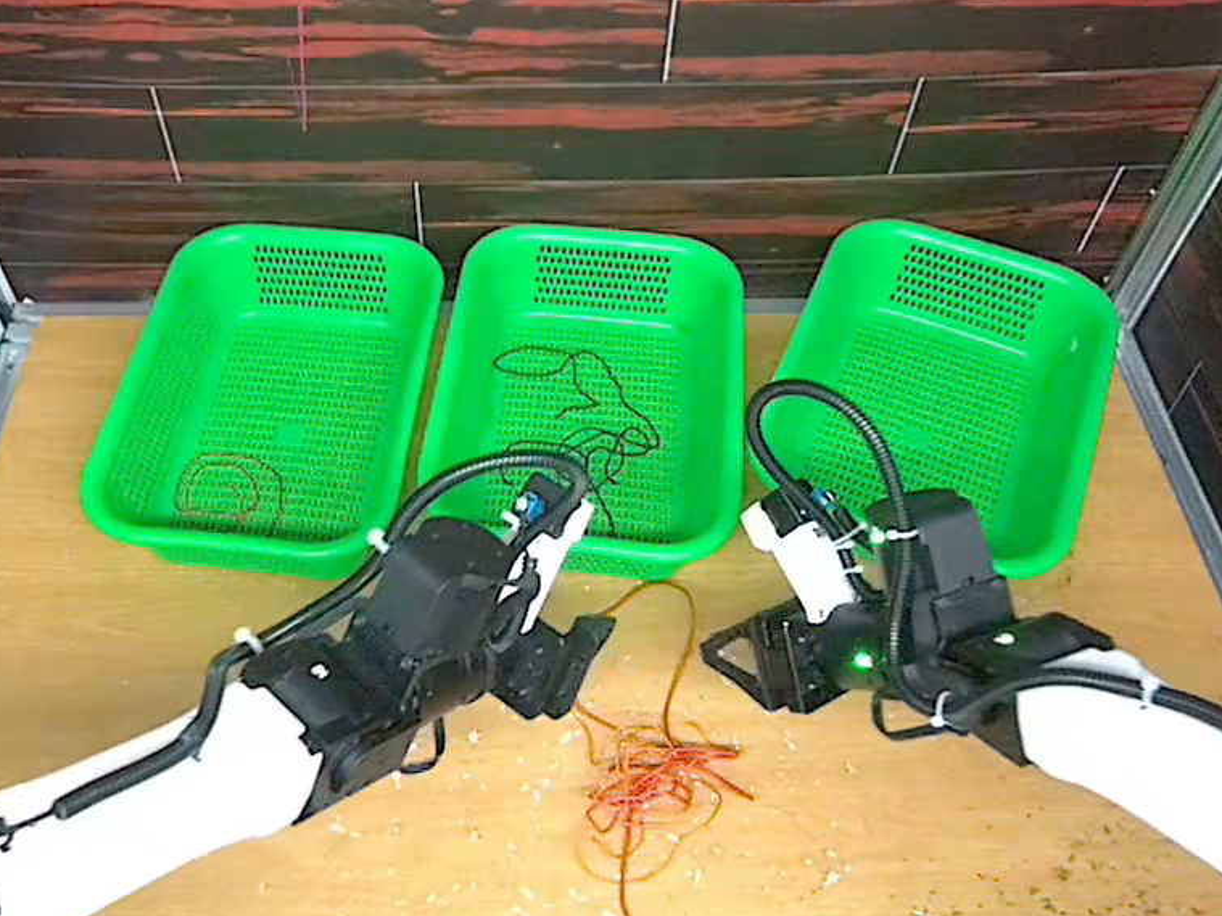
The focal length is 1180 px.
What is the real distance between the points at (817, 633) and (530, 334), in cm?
50.3
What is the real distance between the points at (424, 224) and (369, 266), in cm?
6.8
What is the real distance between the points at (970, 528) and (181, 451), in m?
0.70
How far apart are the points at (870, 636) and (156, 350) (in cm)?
66.9
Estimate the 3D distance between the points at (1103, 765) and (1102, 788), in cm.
4.5
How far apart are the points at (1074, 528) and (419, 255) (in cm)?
62.7
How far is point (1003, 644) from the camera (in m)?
0.65
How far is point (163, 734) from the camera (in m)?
0.54
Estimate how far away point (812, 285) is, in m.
1.11
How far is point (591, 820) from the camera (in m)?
0.85
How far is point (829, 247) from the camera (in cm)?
114.4
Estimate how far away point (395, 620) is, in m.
0.63
